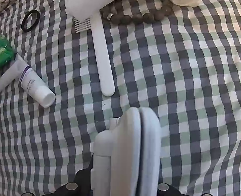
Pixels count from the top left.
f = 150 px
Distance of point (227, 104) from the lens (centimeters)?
Approximately 11.9 cm
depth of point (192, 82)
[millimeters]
Approximately 126 mm
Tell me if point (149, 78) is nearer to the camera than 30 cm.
Yes
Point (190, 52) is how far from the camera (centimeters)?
Approximately 12.9 cm
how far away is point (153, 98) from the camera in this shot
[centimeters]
Approximately 13.0 cm
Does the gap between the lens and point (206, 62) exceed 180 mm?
No
